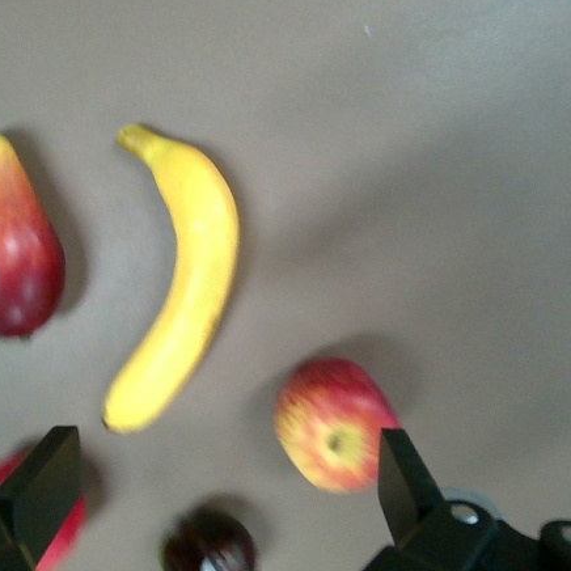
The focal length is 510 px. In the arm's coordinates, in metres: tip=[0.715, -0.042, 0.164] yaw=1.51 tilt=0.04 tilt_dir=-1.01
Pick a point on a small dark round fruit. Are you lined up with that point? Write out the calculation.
Small dark round fruit: at (211, 541)
Going straight down, the gripper lands at: (254, 327)
Error right in the picture ≈ -0.028 m
Error up in the picture ≈ -0.129 m
Picture right, in the arm's axes = (cos(yaw), sin(yaw)) = (cos(1.51), sin(1.51)) = (0.061, 0.998)
Picture up, in the arm's axes = (-sin(yaw), cos(yaw)) = (-0.998, 0.061)
Move = error right × picture right + error up × picture up = -0.028 × (0.061, 0.998) + (-0.129) × (-0.998, 0.061) = (0.127, -0.036) m
Target = tip + move = (0.715, -0.042) + (0.127, -0.036) = (0.842, -0.078) m
Distance to move = √(0.127² + (-0.036)²) = 0.132 m
Lined up (within 0.02 m)? 0.132 ≥ 0.02, so no
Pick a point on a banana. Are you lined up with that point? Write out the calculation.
Banana: at (197, 194)
Going straight down, the gripper lands at: (254, 327)
Error right in the picture ≈ -0.028 m
Error up in the picture ≈ 0.086 m
Picture right, in the arm's axes = (cos(yaw), sin(yaw)) = (cos(1.51), sin(1.51)) = (0.061, 0.998)
Picture up, in the arm's axes = (-sin(yaw), cos(yaw)) = (-0.998, 0.061)
Move = error right × picture right + error up × picture up = -0.028 × (0.061, 0.998) + 0.086 × (-0.998, 0.061) = (-0.088, -0.023) m
Target = tip + move = (0.715, -0.042) + (-0.088, -0.023) = (0.627, -0.065) m
Distance to move = √((-0.088)² + (-0.023)²) = 0.091 m
Lined up (within 0.02 m)? 0.091 ≥ 0.02, so no
